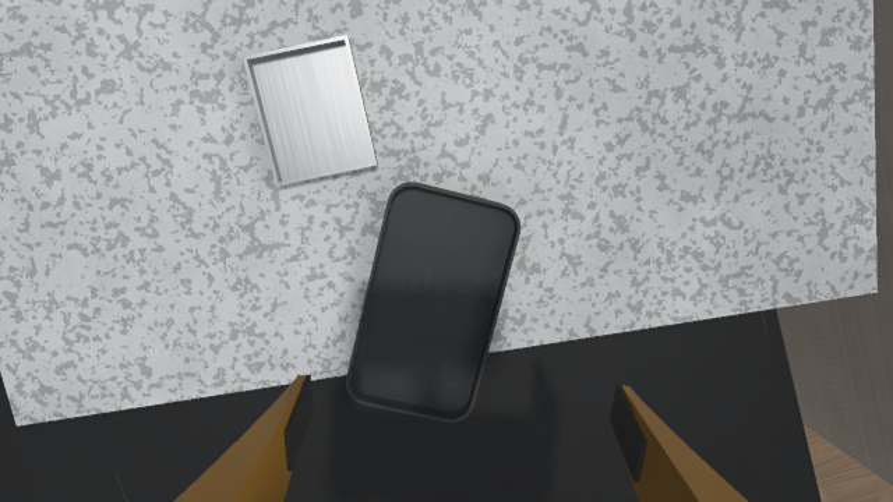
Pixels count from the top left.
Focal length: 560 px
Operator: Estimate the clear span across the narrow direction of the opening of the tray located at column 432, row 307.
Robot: about 68 millimeters
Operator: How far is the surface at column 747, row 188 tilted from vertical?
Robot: about 90 degrees
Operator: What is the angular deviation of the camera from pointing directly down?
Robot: about 10 degrees
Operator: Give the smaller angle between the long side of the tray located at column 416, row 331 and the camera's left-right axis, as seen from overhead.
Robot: about 76 degrees
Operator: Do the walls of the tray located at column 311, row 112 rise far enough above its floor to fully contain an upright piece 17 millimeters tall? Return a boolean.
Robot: false
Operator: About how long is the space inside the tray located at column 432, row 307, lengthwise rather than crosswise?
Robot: about 120 millimeters
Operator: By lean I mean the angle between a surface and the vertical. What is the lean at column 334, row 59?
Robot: about 90 degrees
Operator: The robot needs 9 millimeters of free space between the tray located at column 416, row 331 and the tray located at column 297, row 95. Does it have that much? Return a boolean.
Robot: true
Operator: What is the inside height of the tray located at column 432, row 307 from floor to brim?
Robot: about 10 millimeters
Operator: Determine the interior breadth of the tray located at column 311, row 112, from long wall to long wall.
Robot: about 49 millimeters
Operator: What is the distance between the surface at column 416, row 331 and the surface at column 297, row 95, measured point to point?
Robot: about 140 millimeters
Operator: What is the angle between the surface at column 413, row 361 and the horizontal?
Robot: about 0 degrees
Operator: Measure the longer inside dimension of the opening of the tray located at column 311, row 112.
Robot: about 61 millimeters
